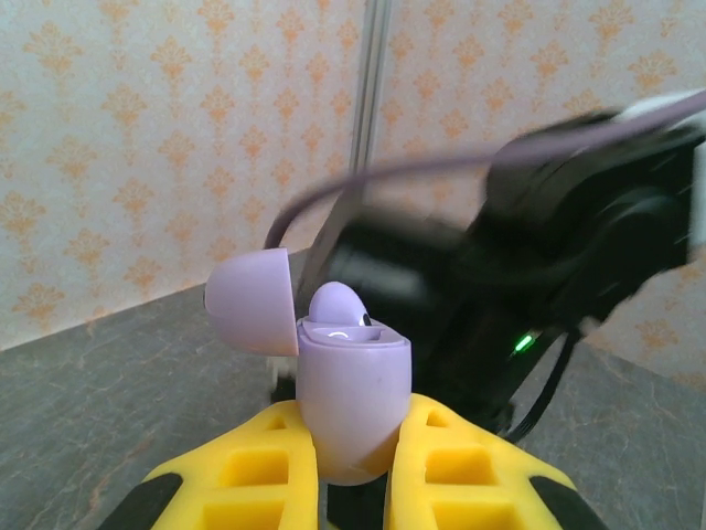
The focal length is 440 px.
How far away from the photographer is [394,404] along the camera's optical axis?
7.4cm

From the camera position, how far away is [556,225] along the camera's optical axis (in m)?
0.168

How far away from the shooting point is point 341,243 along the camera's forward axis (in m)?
0.177

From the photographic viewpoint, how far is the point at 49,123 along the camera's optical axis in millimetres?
516

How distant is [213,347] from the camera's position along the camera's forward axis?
0.590 meters

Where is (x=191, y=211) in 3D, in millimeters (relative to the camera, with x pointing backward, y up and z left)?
(-705, 89, 254)

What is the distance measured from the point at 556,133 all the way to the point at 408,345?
0.173m

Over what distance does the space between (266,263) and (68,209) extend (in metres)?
0.608

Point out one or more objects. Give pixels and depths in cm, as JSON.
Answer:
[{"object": "open lilac charging case", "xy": [353, 387], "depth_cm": 7.1}]

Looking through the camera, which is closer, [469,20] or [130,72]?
[130,72]

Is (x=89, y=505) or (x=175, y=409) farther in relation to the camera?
(x=175, y=409)

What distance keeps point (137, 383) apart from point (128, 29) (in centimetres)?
44.1

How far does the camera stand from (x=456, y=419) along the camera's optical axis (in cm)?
7.8

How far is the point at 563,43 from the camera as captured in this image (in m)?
0.658

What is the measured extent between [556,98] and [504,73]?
98 mm

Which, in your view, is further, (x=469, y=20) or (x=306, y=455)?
(x=469, y=20)

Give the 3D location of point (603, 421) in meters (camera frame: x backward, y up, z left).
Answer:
(-0.540, -0.195, -0.322)

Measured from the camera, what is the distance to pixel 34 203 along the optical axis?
21.02 inches
